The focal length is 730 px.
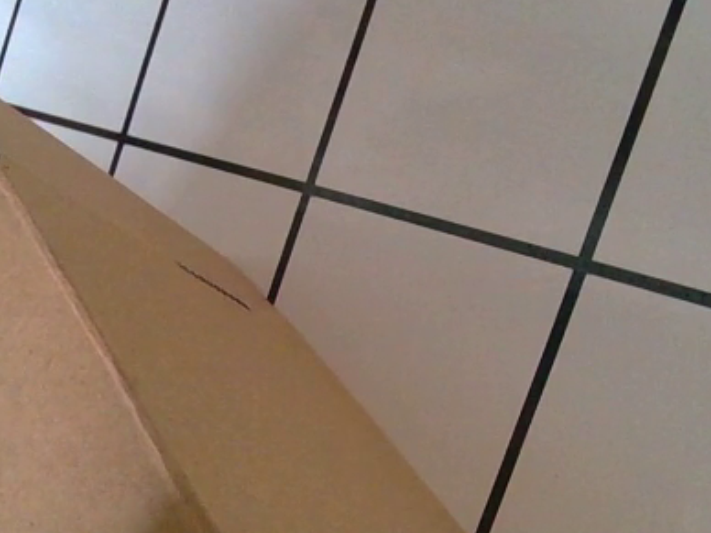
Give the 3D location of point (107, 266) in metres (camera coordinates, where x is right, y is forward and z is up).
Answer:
(-0.045, 0.128, 0.000)

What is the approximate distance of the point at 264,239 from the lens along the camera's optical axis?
270 mm

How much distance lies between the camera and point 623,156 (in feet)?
0.720

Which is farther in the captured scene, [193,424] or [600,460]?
[600,460]

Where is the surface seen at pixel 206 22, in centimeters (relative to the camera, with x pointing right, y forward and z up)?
(-6.1, 30.1, 9.9)

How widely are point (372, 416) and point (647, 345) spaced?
0.284 ft

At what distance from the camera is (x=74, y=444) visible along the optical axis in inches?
3.78

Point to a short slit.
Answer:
(213, 286)

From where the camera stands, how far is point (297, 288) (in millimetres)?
260

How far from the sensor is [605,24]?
0.751 ft

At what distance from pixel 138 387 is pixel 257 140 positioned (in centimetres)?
19.1

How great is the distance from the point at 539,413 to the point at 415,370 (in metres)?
0.041

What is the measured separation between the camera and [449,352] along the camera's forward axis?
0.231 meters

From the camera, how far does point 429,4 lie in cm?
25.6

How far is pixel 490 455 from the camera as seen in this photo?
0.220 metres

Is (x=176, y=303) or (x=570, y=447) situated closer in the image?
(x=176, y=303)

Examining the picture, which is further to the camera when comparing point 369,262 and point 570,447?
point 369,262

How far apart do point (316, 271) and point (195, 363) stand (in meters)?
0.130
